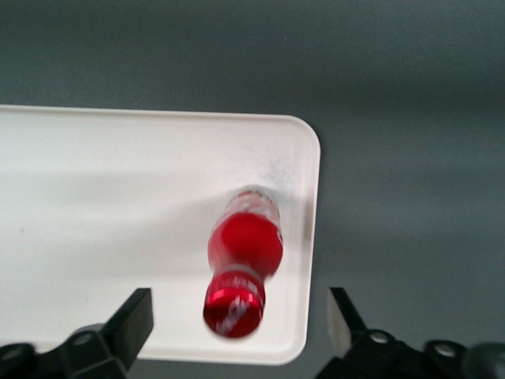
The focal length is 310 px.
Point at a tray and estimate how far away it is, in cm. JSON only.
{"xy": [114, 197], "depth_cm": 31.2}
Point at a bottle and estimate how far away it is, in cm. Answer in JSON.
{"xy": [245, 249], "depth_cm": 17.4}
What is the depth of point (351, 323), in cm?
10.6
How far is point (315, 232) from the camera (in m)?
0.317
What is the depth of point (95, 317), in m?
0.336
